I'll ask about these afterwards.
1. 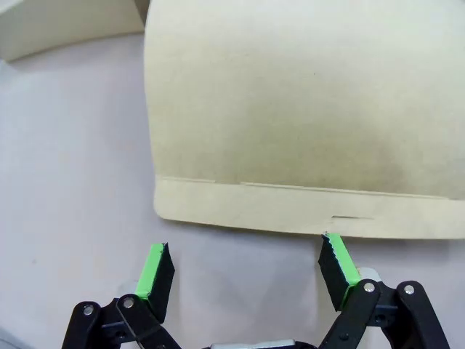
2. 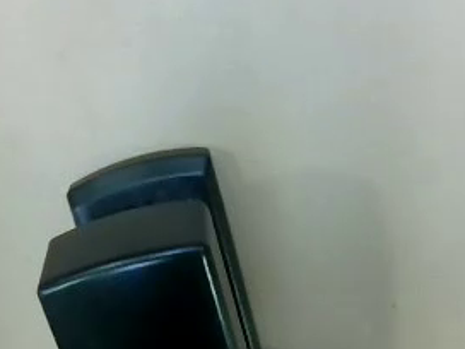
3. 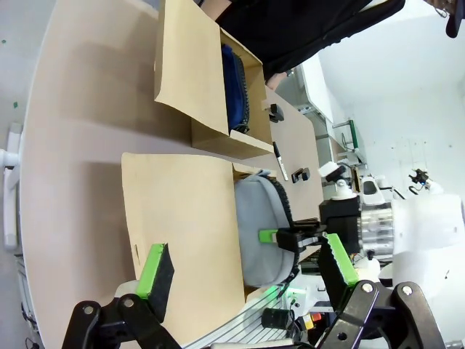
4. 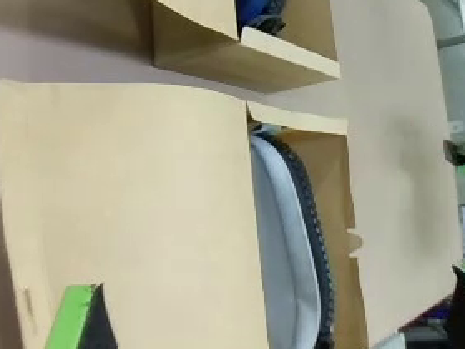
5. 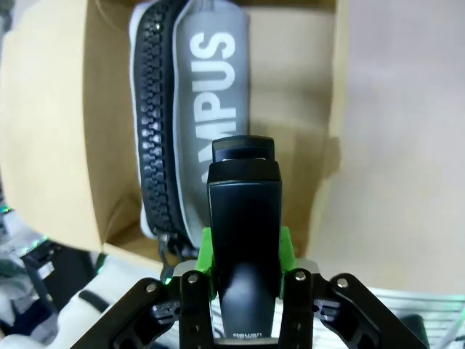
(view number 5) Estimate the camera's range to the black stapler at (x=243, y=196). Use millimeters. 105
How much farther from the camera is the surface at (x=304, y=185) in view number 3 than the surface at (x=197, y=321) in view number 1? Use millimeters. 827
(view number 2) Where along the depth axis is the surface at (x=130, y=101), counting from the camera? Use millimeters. 135
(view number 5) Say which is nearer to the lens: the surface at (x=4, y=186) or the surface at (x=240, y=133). surface at (x=240, y=133)
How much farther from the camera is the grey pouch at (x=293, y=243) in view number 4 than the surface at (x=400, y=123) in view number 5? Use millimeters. 296
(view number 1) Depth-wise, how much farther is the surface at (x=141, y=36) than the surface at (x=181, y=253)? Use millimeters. 66
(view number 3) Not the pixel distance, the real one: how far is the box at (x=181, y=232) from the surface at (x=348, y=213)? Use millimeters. 247
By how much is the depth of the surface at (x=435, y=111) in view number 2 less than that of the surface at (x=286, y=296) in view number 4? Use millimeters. 353
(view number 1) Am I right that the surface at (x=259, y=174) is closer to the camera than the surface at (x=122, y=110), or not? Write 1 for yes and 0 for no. 1
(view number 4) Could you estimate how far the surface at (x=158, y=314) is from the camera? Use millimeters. 344
